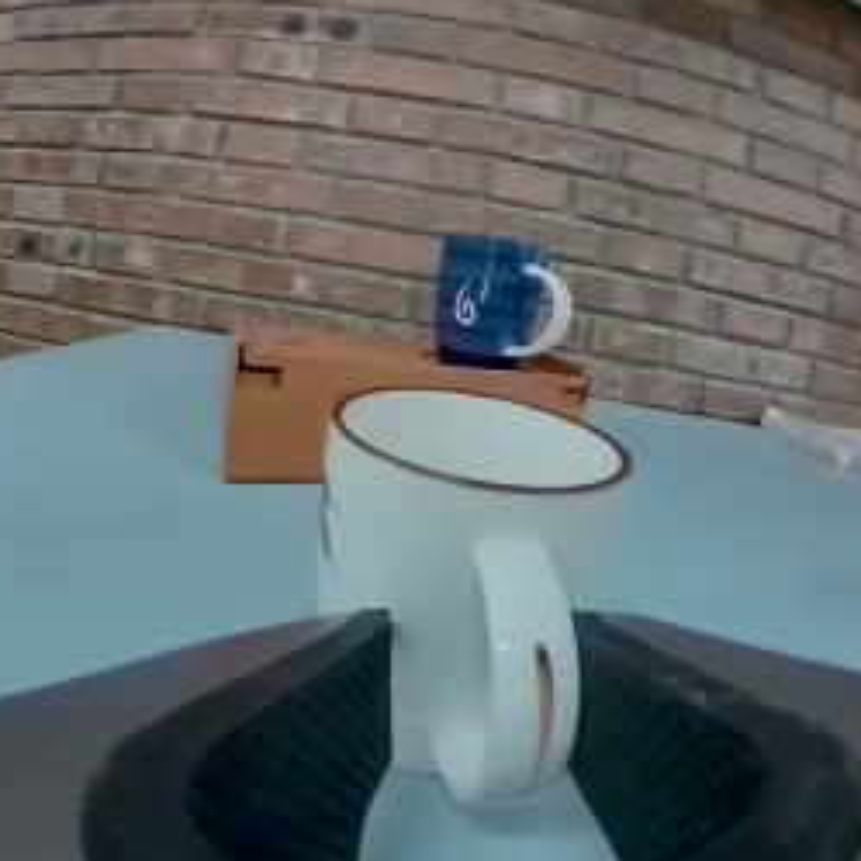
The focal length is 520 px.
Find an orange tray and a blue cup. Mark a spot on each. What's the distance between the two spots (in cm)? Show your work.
Orange tray: pixel (278, 423), depth ≈ 27.6 cm
Blue cup: pixel (492, 299), depth ≈ 33.4 cm
Offset in the image plane ≈ 14.2 cm
Depth offset = 33.4 - 27.6 = 5.8 cm
Straight-line distance = √(offset in the image plane² + depth offset²) = √(14.2² + 5.8²) = 15.3 cm
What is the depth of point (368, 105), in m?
0.64
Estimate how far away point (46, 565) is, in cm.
16.7
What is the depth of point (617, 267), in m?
0.68
